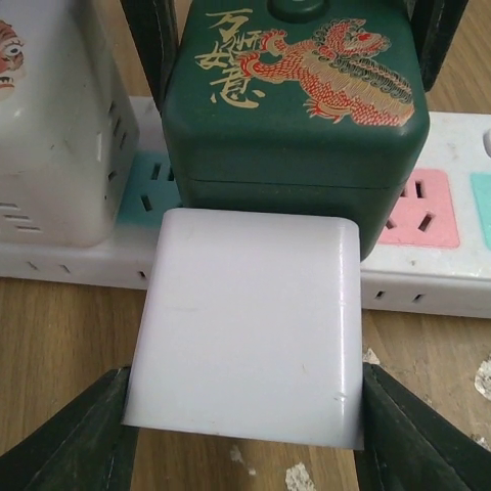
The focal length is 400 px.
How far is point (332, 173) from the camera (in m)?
0.09
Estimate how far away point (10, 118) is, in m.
0.09
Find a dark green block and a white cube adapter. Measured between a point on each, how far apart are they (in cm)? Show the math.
Dark green block: pixel (315, 130), depth ≈ 7.8 cm
White cube adapter: pixel (249, 352), depth ≈ 8.2 cm
Difference across the image ≈ 4.6 cm
Depth difference = 8.2 - 7.8 = 0.4 cm
Total distance = sqrt(difference across the image^2 + depth difference^2) = sqrt(4.6^2 + 0.4^2) = 4.6 cm
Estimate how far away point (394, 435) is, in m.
0.07
